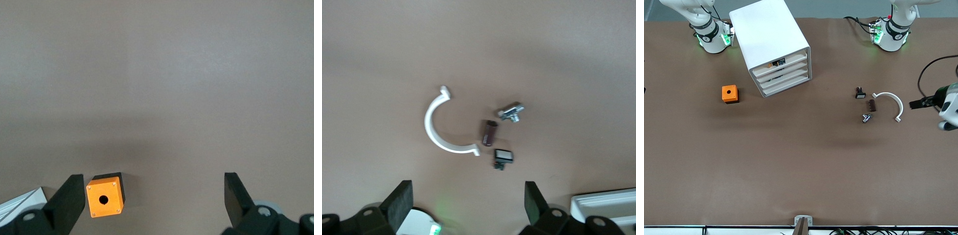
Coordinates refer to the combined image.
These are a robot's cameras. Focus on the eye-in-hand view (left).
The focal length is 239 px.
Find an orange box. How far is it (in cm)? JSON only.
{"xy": [105, 194], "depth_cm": 55.0}
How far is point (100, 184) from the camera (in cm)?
55.2
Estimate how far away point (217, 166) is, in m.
0.615
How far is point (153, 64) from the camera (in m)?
0.605
